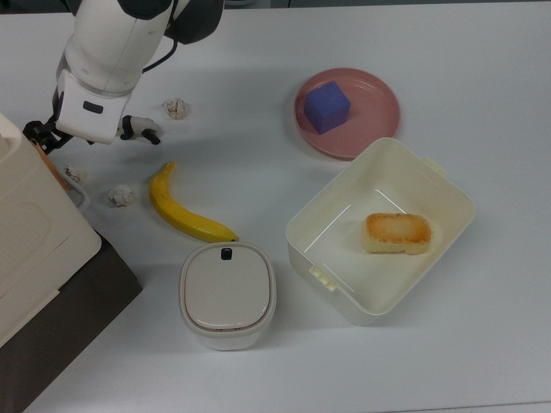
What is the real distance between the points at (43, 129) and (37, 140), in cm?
1.7
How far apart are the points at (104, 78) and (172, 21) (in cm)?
11.0
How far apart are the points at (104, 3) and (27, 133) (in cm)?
24.1
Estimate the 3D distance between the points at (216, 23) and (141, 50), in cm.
14.1
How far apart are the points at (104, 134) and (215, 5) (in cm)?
20.2
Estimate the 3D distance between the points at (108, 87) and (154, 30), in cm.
9.9
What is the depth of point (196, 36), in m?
0.64
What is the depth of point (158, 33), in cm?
54.0
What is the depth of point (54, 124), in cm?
67.7
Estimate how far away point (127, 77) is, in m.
0.59
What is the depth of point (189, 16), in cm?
61.8
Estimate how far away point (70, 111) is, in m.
0.58
